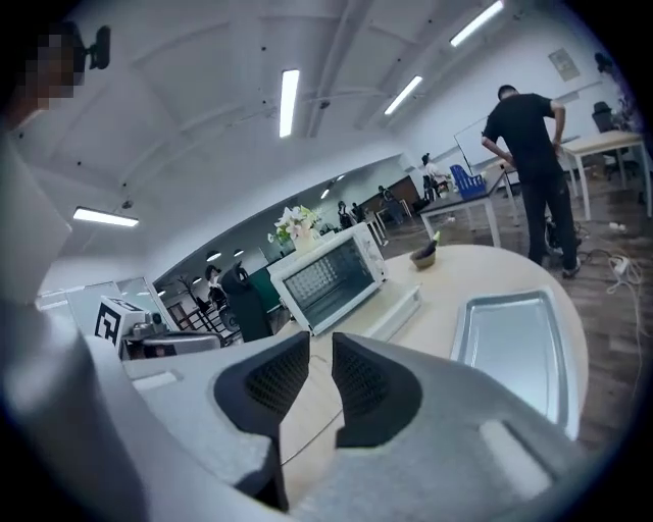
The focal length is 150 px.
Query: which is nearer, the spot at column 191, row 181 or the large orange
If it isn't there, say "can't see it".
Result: can't see it
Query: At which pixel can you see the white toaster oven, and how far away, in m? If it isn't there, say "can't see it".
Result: column 328, row 274, 0.81 meters
